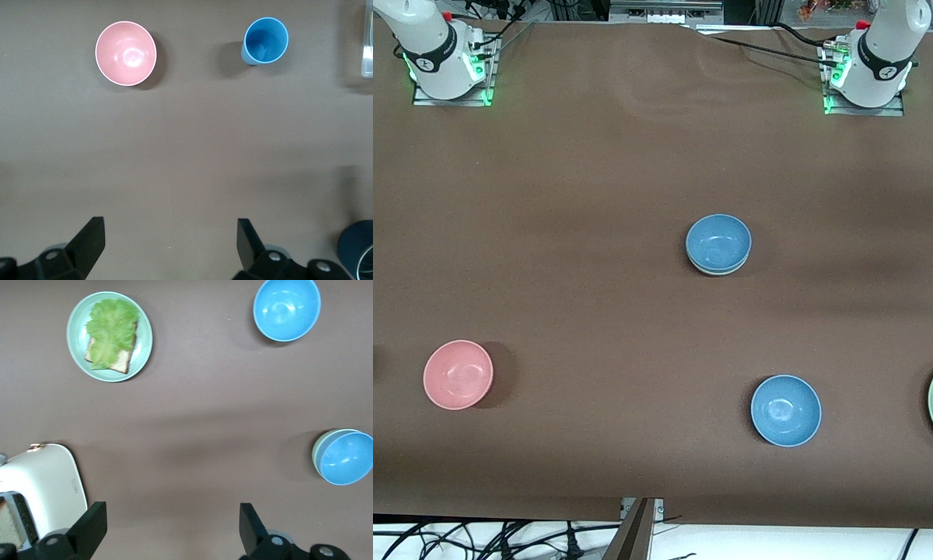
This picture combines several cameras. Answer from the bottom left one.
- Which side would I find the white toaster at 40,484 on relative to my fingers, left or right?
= left
